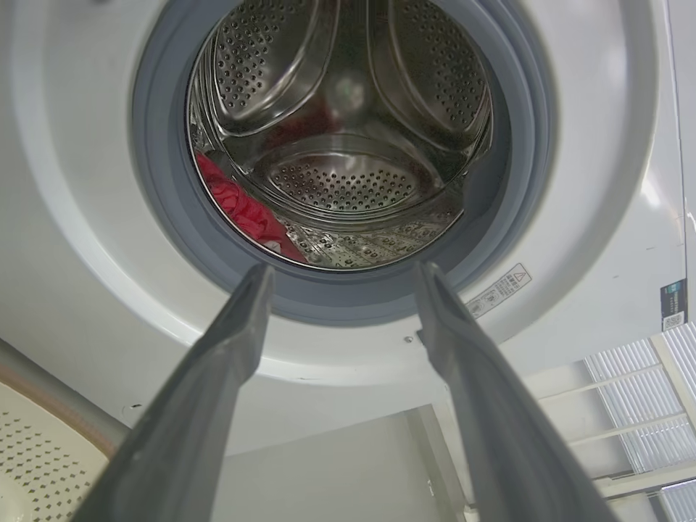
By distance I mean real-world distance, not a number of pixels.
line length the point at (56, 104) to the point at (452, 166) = 60 cm
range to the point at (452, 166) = 69 cm
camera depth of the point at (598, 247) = 31 cm
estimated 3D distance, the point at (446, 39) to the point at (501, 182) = 35 cm
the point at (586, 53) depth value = 24 cm
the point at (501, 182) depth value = 32 cm
